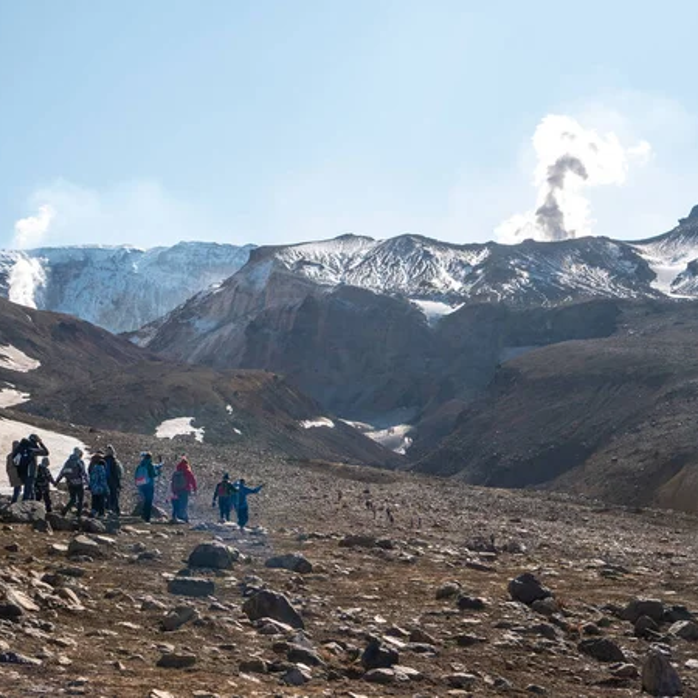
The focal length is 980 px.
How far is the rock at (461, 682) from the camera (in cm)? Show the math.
Endpoints: (445, 677), (477, 681)
Physical span ≈ 33.8 cm
Span in pixels = sqrt((477 - 445)^2 + (681 - 677)^2) = 32 px
Depth = focal length * physical span / span in pixels = 980 * 33.8 / 32 = 1035.1 cm
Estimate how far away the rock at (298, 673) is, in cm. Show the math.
Endpoints: (281, 677), (312, 677)
Physical span ≈ 30.2 cm
Span in pixels = 312 - 281 = 31 px
Depth = focal length * physical span / span in pixels = 980 * 30.2 / 31 = 954.7 cm
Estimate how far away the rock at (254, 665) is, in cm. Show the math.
Endpoints: (238, 665), (266, 667)
Physical span ≈ 28.2 cm
Span in pixels = sqrt((266 - 238)^2 + (667 - 665)^2) = 28 px
Depth = focal length * physical span / span in pixels = 980 * 28.2 / 28 = 987.0 cm
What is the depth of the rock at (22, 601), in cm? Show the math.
Endpoints: (5, 590), (38, 611)
Physical span ≈ 44.8 cm
Span in pixels = sqrt((38 - 5)^2 + (611 - 590)^2) = 39 px
Depth = focal length * physical span / span in pixels = 980 * 44.8 / 39 = 1125.7 cm
